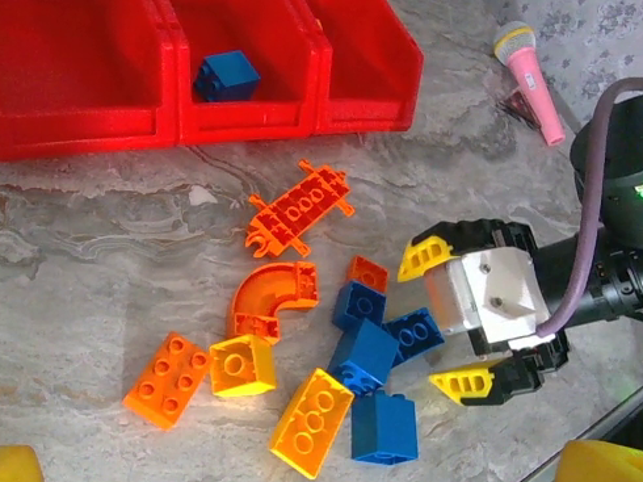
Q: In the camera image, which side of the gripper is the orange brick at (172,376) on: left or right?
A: left
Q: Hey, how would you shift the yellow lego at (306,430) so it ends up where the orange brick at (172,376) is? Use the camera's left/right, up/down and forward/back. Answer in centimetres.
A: left by 7.9, then up by 3.7, then back by 2.1
